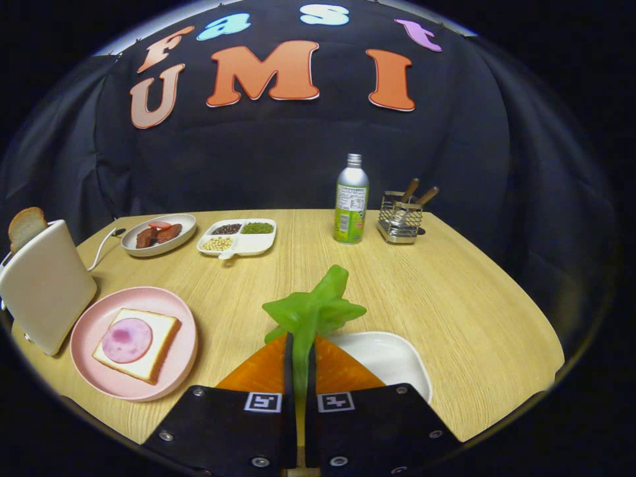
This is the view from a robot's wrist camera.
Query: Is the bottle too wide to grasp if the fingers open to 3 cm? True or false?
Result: True.
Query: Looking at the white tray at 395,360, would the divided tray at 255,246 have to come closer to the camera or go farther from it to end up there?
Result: Closer.
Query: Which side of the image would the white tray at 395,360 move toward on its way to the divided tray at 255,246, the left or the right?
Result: Left.
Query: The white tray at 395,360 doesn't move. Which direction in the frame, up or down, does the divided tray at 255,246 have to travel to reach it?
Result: Down.
